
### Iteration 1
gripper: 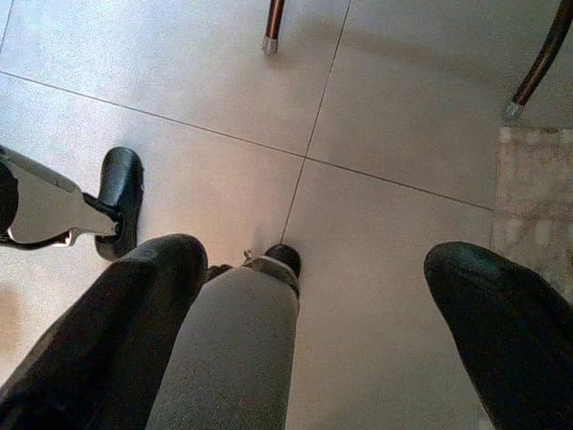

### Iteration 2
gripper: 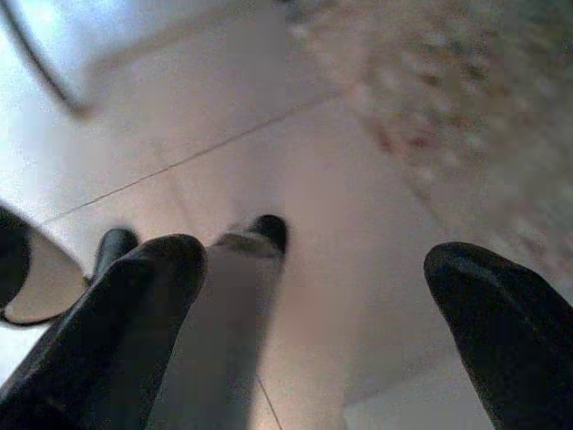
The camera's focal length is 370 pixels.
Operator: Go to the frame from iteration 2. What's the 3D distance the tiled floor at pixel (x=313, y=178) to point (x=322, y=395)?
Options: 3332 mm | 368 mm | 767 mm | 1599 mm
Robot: 368 mm
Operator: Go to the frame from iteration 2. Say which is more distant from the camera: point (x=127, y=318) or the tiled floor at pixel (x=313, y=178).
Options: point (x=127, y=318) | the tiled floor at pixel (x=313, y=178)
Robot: the tiled floor at pixel (x=313, y=178)
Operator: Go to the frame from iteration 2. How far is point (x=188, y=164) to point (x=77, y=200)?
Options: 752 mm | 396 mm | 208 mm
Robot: 208 mm
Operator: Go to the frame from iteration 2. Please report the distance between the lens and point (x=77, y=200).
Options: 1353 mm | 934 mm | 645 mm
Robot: 645 mm
